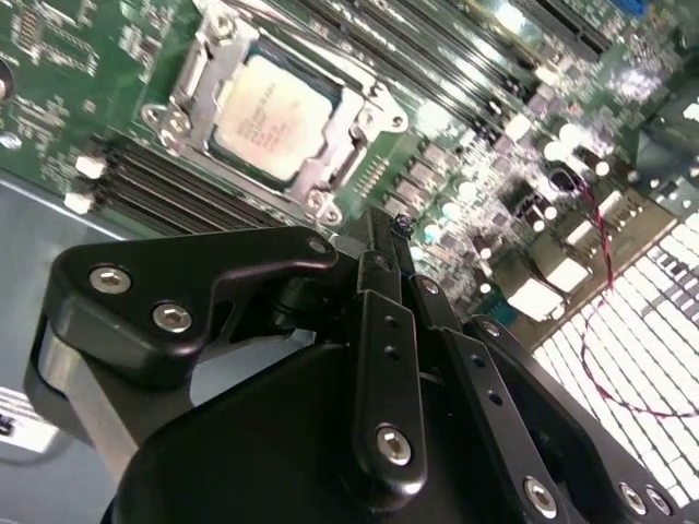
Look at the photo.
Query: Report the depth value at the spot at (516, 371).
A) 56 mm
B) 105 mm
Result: B
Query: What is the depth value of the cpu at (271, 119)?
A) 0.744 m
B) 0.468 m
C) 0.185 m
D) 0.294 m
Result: C
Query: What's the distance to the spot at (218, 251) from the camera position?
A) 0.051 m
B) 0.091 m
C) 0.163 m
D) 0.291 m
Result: B
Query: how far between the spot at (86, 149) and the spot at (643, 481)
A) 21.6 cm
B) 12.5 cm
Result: A
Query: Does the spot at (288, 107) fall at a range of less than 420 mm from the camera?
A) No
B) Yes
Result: B
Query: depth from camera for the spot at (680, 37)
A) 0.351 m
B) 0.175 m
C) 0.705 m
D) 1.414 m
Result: B
